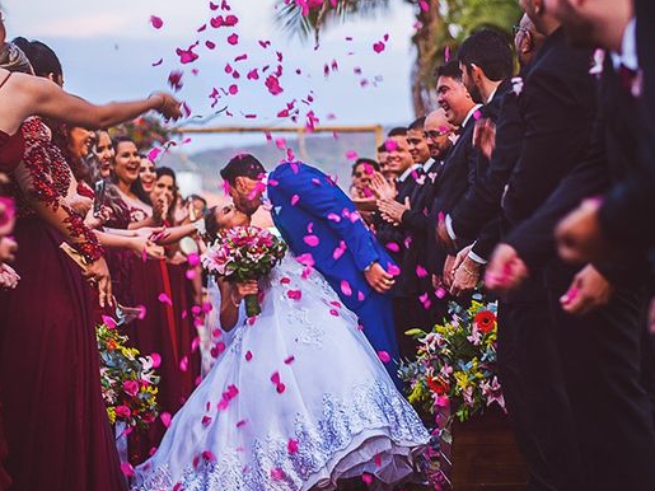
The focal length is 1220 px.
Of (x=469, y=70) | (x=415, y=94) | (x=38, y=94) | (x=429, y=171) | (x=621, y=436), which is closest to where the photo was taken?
(x=621, y=436)

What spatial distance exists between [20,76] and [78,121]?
0.29 meters

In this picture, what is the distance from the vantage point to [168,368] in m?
9.75

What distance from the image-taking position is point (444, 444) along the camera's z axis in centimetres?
698

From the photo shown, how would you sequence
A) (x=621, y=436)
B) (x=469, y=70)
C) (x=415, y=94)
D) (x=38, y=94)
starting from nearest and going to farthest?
1. (x=621, y=436)
2. (x=38, y=94)
3. (x=469, y=70)
4. (x=415, y=94)

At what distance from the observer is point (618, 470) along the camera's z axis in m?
3.87

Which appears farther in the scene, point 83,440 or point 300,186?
point 300,186

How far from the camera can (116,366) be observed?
23.4 ft

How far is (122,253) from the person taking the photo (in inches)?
374

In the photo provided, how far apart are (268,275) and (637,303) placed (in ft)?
12.2

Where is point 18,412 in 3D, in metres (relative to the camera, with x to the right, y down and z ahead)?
(-1.25, 0.67, 4.91)

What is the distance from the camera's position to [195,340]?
10.8m

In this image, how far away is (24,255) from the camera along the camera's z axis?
4.96 m

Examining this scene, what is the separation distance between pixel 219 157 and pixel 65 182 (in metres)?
9.77

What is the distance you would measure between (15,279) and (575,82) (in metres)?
2.26

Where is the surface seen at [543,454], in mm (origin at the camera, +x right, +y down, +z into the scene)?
(918, 888, 5180)

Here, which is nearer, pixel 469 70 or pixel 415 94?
pixel 469 70

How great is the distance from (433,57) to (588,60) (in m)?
18.6

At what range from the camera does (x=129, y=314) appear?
753 cm

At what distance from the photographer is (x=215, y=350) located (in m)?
7.77

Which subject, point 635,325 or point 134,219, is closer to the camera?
point 635,325

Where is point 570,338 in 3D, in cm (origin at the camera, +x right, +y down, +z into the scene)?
(79, 30, 397)

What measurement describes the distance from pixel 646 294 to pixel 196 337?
23.7 ft
